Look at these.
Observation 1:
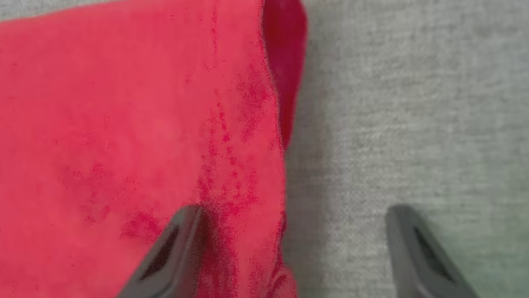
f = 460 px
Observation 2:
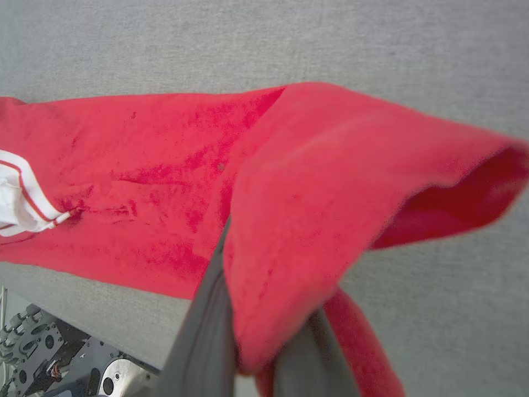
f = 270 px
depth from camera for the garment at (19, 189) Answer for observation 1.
14.2cm
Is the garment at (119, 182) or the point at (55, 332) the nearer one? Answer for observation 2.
the garment at (119, 182)
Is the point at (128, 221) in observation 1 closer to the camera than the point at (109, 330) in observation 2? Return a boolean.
true
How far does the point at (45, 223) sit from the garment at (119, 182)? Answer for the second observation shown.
8.5cm
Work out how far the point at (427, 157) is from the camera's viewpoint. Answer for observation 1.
10.1cm
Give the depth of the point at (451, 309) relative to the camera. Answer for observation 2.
14.1cm
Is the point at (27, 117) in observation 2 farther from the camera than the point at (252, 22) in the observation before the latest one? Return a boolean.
true
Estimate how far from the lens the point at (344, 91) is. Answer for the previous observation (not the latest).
11.0cm
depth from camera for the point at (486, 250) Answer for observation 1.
9.4cm
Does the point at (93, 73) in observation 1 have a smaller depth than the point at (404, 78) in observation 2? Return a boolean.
true
